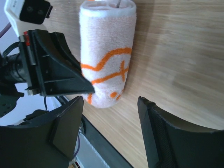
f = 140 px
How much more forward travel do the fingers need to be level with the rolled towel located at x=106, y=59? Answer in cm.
3.8 centimeters

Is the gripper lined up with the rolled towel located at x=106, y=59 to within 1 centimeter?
no

